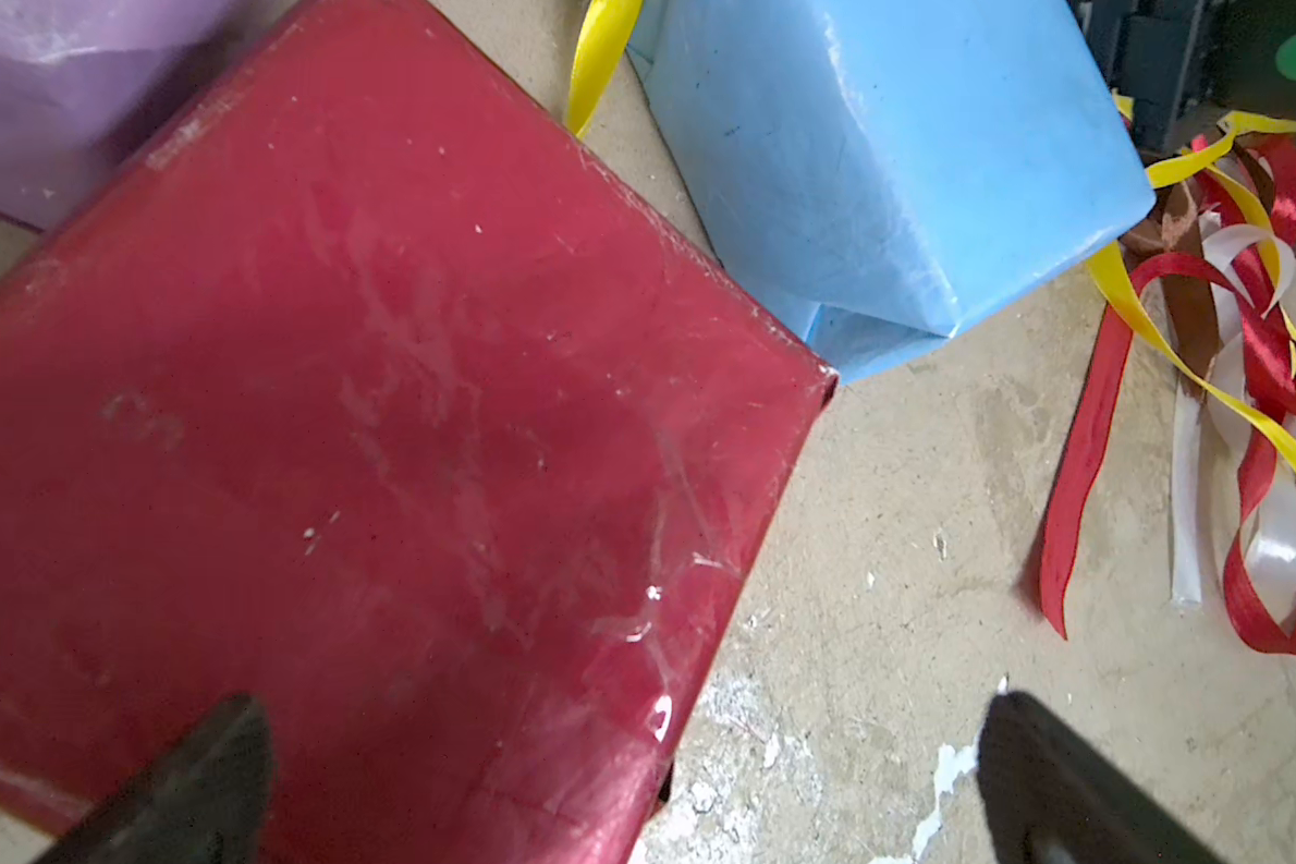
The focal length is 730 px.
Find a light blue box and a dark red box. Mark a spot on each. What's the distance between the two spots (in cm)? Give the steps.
Light blue box: at (876, 96), depth ≈ 19.8 cm
Dark red box: at (330, 412), depth ≈ 12.0 cm
Offset across the image ≈ 13.5 cm
Depth offset = 19.8 - 12.0 = 7.8 cm
Distance = √(offset across the image² + depth offset²) = √(13.5² + 7.8²) = 15.6 cm
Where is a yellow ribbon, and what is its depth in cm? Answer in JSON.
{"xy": [604, 16], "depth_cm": 23.3}
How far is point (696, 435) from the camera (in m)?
0.150
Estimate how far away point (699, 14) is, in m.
0.222
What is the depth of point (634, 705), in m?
0.131
